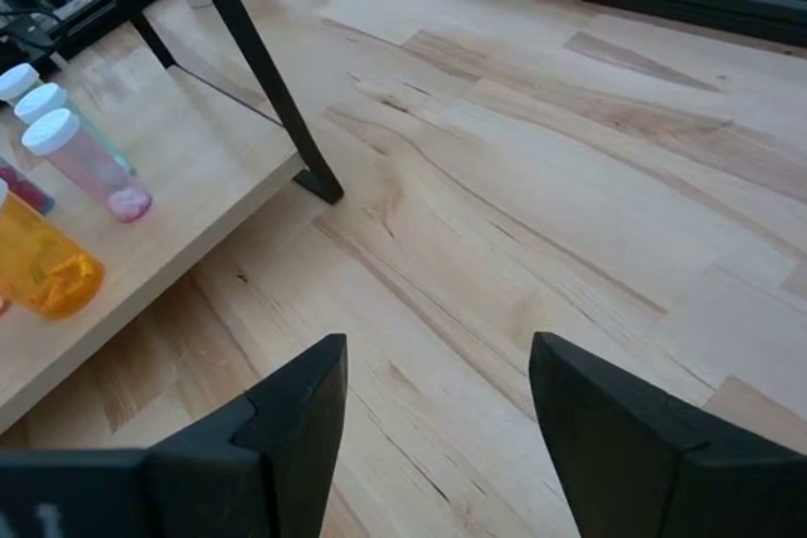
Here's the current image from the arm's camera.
Straight-line range from the fingertips to the white bottle cap at 47,97: 0.269 m.
